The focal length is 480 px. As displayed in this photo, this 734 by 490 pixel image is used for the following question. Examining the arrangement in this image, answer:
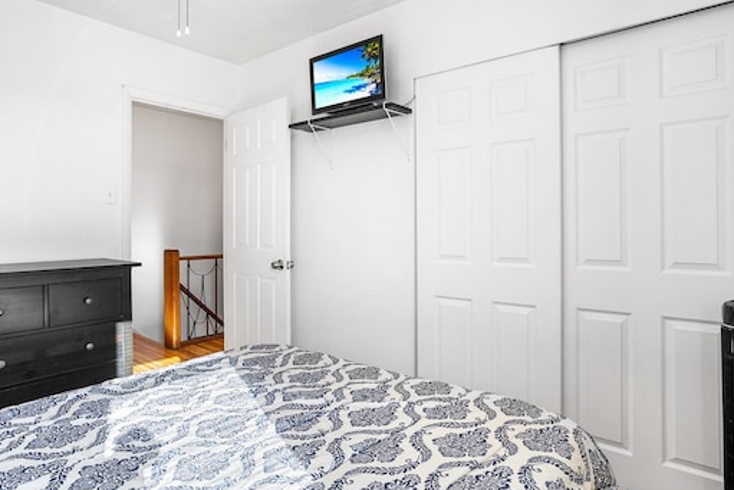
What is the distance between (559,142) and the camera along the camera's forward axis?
233cm

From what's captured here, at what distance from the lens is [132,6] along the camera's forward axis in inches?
114

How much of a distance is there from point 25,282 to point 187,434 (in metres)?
1.57

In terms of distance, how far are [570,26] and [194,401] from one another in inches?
90.3

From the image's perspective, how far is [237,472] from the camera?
1.09 metres

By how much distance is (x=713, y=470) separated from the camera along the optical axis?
2.03 meters

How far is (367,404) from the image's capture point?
150 cm

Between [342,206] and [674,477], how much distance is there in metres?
2.27

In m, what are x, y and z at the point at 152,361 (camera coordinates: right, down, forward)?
(-1.97, 1.07, 4.39)

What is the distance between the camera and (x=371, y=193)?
10.2 ft

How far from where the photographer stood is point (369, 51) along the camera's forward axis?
111 inches

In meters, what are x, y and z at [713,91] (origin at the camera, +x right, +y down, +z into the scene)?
(1.41, -0.63, 1.98)

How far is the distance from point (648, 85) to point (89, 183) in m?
3.19

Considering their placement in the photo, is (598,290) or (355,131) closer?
(598,290)

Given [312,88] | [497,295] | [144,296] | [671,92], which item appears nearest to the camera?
[671,92]

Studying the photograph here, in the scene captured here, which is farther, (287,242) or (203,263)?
(203,263)

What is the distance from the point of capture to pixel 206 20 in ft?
10.2

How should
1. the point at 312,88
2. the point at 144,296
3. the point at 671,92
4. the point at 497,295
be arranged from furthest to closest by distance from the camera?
the point at 144,296
the point at 312,88
the point at 497,295
the point at 671,92

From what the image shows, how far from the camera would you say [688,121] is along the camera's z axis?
2.04 meters

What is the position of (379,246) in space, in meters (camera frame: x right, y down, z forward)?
(0.08, 0.01, 3.07)

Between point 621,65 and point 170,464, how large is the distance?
236 cm

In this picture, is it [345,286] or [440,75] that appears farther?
[345,286]

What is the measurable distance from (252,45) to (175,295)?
267cm
